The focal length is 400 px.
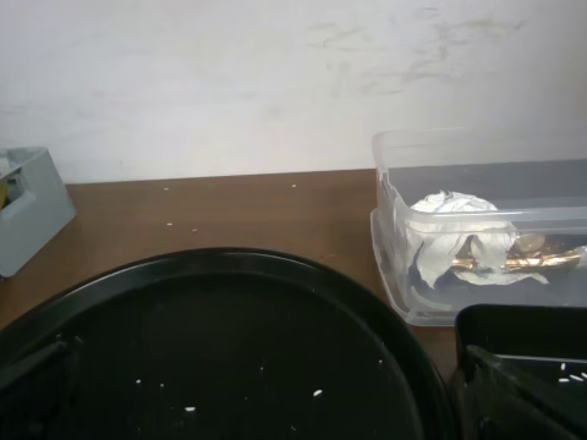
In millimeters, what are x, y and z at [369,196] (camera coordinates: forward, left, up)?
(538, -101, 32)

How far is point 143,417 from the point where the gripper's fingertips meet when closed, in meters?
0.224

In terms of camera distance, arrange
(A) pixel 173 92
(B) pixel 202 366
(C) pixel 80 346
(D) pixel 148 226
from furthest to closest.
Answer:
(A) pixel 173 92
(D) pixel 148 226
(C) pixel 80 346
(B) pixel 202 366

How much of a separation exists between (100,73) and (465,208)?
528 mm

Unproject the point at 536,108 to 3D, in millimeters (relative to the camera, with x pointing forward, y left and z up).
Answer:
(557, -327, 151)

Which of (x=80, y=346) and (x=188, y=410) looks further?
(x=80, y=346)

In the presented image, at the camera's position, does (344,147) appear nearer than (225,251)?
No

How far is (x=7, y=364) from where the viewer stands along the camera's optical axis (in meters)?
0.313

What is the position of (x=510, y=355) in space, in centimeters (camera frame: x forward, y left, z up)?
(29.7, -15.6, -9.8)

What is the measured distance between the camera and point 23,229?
17.92 inches

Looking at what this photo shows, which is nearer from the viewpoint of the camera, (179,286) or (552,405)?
(552,405)

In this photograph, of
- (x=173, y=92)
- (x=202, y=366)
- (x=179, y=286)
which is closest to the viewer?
(x=202, y=366)

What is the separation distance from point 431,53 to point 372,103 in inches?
3.74

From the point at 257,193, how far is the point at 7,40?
43.6cm

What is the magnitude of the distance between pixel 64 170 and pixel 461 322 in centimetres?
64.8

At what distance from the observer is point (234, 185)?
1.982ft

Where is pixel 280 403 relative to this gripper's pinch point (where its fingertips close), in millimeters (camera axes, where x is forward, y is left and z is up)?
(177, 2, -91)

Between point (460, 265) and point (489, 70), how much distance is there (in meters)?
0.346

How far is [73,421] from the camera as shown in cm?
26.7

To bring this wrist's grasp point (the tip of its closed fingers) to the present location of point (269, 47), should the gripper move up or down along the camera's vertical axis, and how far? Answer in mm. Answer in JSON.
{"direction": "up", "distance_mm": 270}

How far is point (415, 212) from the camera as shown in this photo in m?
0.278

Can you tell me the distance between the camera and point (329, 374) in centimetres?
29.0

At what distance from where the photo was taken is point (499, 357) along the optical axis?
0.297m

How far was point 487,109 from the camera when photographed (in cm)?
56.1

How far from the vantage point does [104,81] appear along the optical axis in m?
0.574

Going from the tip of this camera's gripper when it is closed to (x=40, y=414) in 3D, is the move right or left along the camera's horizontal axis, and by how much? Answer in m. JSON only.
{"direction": "left", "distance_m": 0.045}

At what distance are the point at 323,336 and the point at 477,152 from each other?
408 mm
